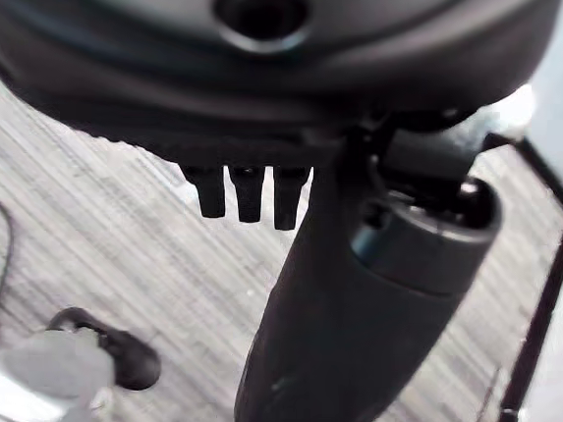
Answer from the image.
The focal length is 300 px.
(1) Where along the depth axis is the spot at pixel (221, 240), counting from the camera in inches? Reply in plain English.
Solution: The depth is 25.4 inches.
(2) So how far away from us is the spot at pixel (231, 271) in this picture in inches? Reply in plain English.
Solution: Roughly 25.0 inches.
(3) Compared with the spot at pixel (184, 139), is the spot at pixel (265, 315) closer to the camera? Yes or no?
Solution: no
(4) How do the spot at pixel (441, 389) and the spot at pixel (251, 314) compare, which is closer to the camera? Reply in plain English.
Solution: Going with the spot at pixel (251, 314).
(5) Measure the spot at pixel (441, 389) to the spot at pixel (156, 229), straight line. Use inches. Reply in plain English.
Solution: 33.4 inches or so.
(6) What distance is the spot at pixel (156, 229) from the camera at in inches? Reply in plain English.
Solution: The camera is 23.6 inches from the spot at pixel (156, 229).
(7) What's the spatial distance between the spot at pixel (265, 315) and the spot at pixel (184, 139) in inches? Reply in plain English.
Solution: Roughly 2.7 inches in a straight line.
